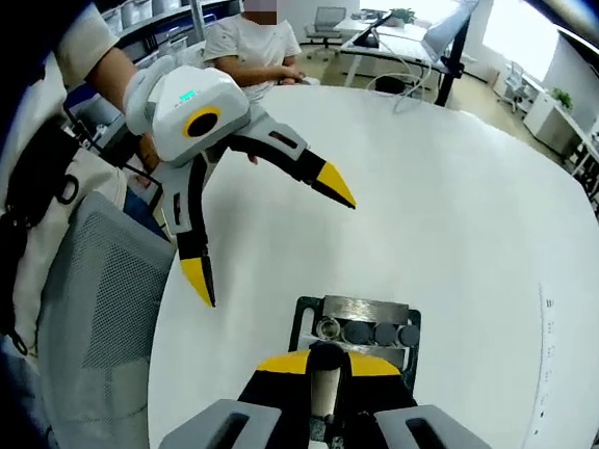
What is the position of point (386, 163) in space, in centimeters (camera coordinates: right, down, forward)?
(13.6, -10.1, 32.5)

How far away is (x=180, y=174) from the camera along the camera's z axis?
16.5cm

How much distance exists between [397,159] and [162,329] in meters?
0.433

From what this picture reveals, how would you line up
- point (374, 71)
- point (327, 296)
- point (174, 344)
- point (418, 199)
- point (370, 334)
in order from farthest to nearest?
point (374, 71) → point (418, 199) → point (174, 344) → point (327, 296) → point (370, 334)

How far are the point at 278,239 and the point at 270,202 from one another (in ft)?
0.197

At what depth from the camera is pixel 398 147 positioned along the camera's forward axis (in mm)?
346

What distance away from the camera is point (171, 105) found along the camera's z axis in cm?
10.3

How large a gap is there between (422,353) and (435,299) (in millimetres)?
66

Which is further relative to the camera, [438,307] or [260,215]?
[260,215]

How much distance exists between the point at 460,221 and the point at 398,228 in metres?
0.106

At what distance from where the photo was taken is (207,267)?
0.594 ft

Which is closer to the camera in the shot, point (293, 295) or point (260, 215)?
point (293, 295)

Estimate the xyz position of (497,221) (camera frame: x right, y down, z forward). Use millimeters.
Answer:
(321, -15, 253)

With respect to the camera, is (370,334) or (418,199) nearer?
(370,334)

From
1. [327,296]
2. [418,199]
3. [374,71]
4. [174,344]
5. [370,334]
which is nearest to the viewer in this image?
[370,334]

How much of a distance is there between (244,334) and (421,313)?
0.202 meters

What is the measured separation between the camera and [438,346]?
0.183 meters

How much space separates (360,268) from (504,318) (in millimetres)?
226

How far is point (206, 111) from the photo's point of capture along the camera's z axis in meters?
0.118

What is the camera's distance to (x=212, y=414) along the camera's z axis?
4.3 centimetres

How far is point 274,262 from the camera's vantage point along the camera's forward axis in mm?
258

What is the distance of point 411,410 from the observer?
4.2 centimetres

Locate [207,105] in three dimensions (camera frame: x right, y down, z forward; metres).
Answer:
(-0.058, -0.074, 0.113)
